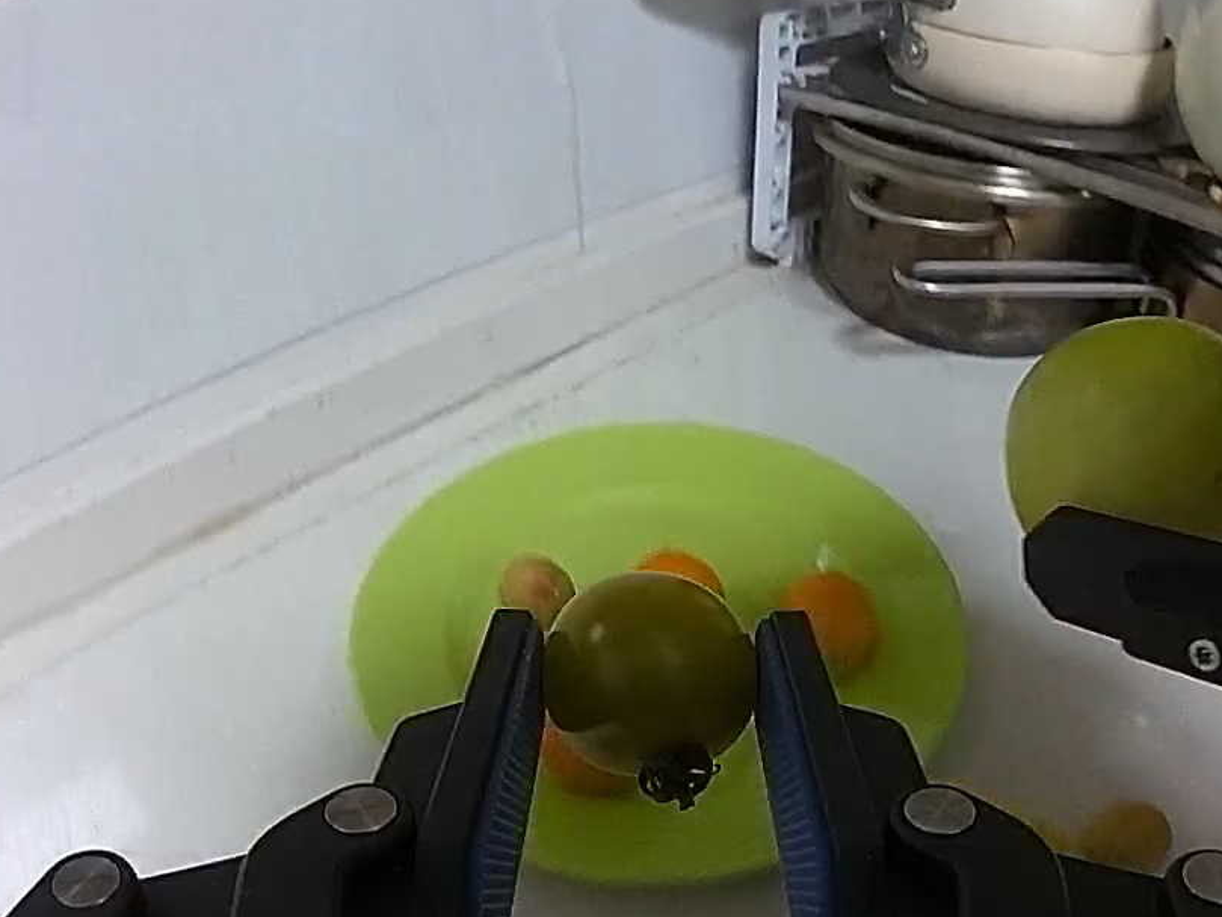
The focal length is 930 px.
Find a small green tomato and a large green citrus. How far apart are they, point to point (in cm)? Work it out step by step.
Small green tomato: pixel (650, 677), depth ≈ 10.9 cm
Large green citrus: pixel (1141, 428), depth ≈ 12.7 cm
Difference across the image ≈ 8.1 cm
Depth difference = 12.7 − 10.9 = 1.8 cm
Total distance = √(difference across the image² + depth difference²) = √(8.1² + 1.8²) = 8.3 cm
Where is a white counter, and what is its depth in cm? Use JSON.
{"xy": [53, 825], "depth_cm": 25.5}
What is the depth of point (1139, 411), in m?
0.13
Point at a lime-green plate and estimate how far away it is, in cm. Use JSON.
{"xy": [899, 583], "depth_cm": 33.9}
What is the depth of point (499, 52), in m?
0.43
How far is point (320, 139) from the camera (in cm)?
37.7
